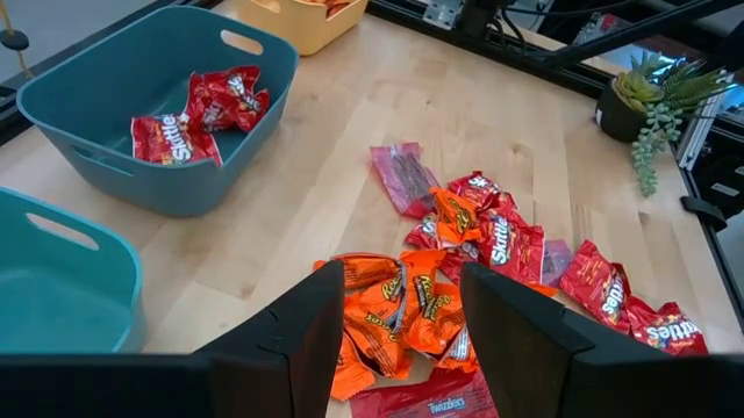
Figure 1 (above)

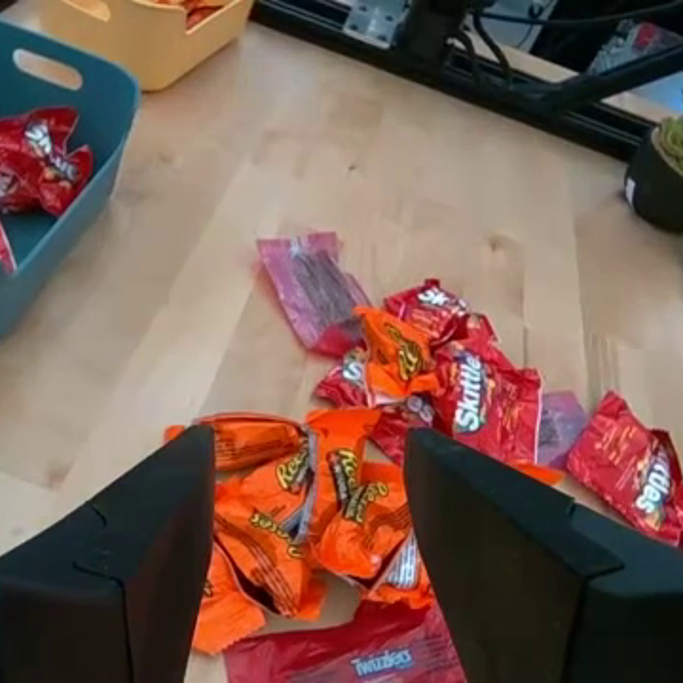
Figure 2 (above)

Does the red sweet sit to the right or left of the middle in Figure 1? right
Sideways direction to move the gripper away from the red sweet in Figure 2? left
